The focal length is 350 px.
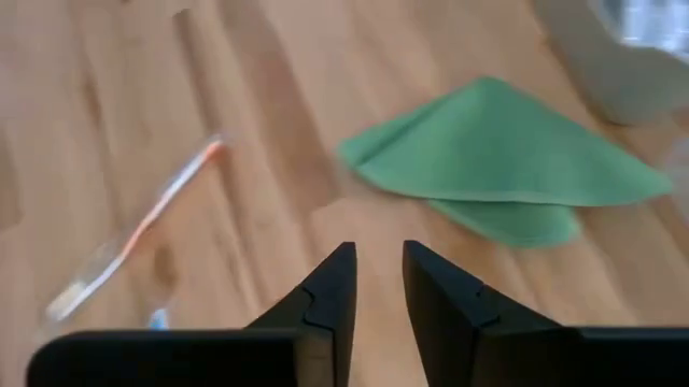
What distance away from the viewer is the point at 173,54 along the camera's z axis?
316 millimetres

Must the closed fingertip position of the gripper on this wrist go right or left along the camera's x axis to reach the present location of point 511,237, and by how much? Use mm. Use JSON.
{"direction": "right", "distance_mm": 88}

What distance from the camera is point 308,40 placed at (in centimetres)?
29.3

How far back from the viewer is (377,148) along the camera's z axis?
24.6cm

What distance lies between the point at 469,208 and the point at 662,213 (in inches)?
4.70

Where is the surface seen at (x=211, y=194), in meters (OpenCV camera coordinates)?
(-0.112, 0.001, 0.278)

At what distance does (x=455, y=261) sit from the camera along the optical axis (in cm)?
23.5

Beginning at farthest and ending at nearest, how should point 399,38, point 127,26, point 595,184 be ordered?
point 127,26, point 399,38, point 595,184

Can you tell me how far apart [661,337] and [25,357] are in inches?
15.65

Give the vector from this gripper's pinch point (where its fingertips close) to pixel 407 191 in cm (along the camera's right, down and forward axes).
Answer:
(2.8, -1.9, 13.1)

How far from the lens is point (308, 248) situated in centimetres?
25.5

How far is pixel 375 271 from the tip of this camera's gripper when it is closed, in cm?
13.9

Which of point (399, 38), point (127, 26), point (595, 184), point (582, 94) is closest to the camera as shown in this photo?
point (595, 184)

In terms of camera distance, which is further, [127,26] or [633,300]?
[127,26]

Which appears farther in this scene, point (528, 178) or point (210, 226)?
point (210, 226)

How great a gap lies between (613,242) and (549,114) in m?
0.091

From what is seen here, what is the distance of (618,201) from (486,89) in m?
0.109

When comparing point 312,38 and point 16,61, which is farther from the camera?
point 16,61

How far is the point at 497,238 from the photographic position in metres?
0.221

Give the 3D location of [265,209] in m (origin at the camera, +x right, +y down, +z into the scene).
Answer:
(-0.066, 0.012, 0.267)

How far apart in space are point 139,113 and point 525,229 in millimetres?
324

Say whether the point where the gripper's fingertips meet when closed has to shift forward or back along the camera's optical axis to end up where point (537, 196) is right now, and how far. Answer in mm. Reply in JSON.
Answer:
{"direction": "forward", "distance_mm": 97}

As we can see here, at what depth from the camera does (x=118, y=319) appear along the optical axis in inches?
10.61

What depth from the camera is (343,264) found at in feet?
0.278

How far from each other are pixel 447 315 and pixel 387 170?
0.175 metres

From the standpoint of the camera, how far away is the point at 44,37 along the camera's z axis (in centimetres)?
35.0

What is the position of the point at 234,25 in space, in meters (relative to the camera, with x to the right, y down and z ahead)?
(-0.106, -0.151, 0.311)
